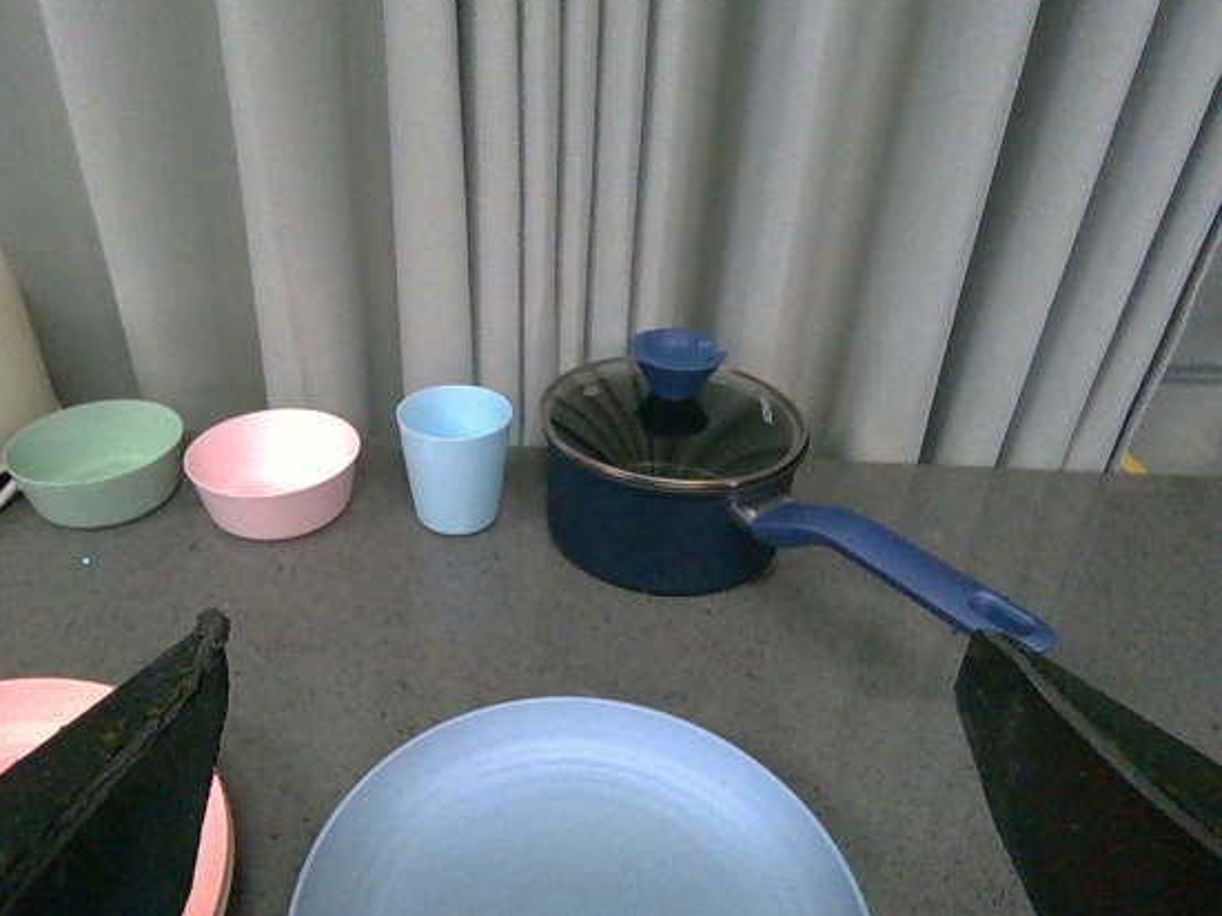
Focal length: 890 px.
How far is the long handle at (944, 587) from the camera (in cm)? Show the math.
True span ≈ 16.1 cm
Edge pixels: (761, 506), (1057, 637)
Span in pixels = √((1057 - 761)² + (637 - 506)²) = 324 px
Distance from the camera = focal length · true span / span in pixels = 890 · 16.1 / 324 = 44.2 cm
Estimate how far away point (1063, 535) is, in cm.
60.3
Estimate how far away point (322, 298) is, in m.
0.640
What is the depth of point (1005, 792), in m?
0.091
